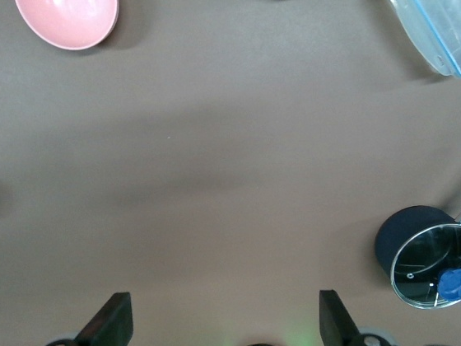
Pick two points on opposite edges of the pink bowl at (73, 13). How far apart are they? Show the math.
Actual size: about 12.7 cm
Opposite edges: (21, 15), (117, 15)
Size in pixels = 117 - 21 = 96 px
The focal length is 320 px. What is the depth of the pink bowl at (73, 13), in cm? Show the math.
Distance from the camera = focal length * actual size / size in pixels = 320 * 12.7 / 96 = 42.3 cm
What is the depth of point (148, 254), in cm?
61.7
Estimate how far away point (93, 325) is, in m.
0.118
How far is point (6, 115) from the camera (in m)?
0.523
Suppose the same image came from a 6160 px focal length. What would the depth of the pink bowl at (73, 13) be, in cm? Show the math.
Distance from the camera = focal length * actual size / size in pixels = 6160 * 12.7 / 96 = 814.9 cm
